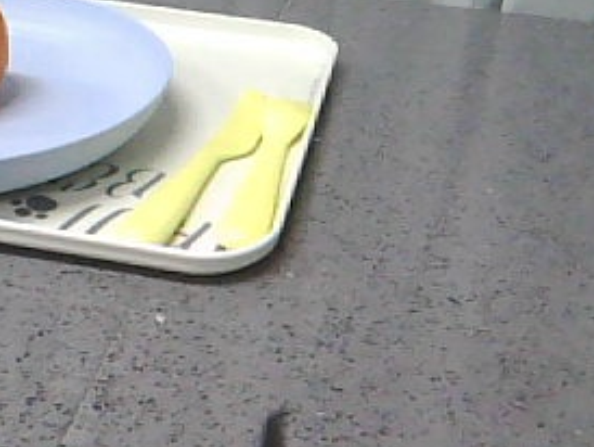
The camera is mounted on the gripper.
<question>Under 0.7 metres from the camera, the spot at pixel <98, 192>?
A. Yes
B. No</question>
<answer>A. Yes</answer>
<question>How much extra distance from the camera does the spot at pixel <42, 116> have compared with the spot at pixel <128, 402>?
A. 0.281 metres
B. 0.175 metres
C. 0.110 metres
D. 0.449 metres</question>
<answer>B. 0.175 metres</answer>
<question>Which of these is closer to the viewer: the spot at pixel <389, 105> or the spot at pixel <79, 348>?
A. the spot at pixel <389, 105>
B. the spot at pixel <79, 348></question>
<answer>B. the spot at pixel <79, 348></answer>
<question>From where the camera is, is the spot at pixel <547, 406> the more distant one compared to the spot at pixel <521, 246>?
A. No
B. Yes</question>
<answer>A. No</answer>
